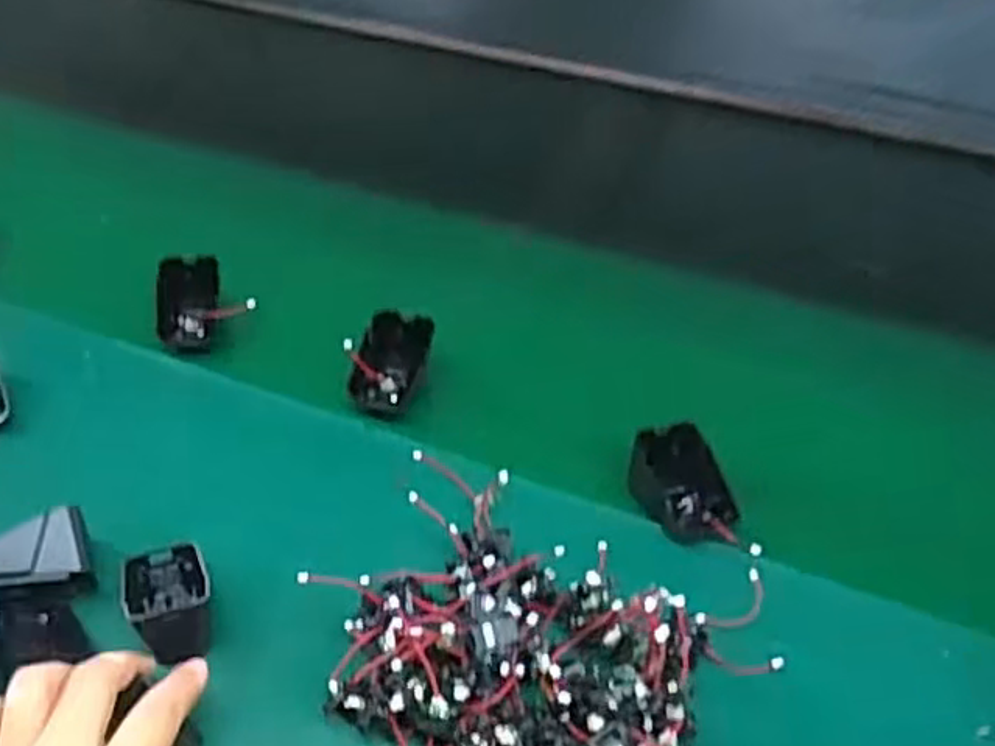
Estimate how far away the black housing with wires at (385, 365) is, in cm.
64.8
